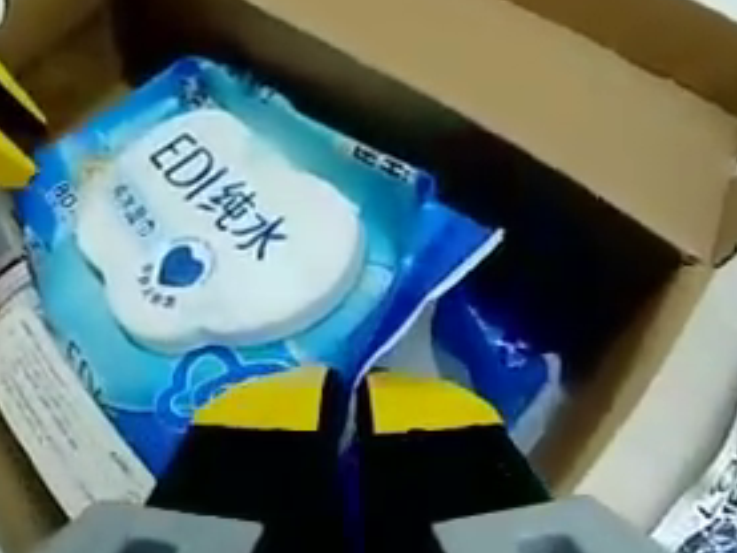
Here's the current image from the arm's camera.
Input: Tell me how far into the scene the point at x=379, y=445 sits, measured from the camera. [millimetres] No need to be exact.
Output: 89 millimeters.
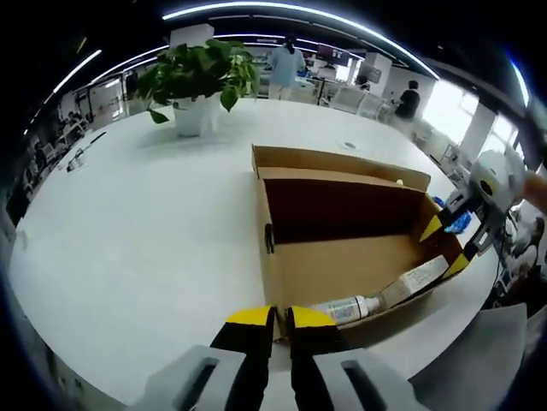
Input: Tell me how far into the scene the point at x=292, y=81 sits, measured from the camera. [millimetres] No need to be exact.
Output: 2058 millimeters.
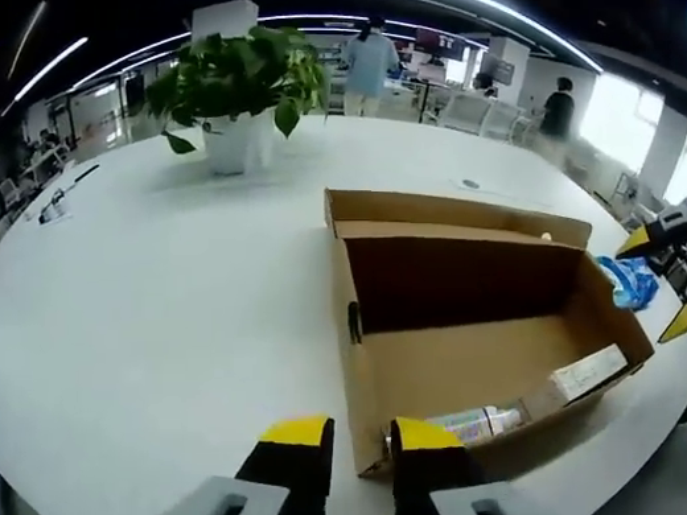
Input: Tell me how far into the scene the point at x=383, y=116 sits, measured from the camera. [millimetres] No need to be exact.
Output: 2735 millimeters.
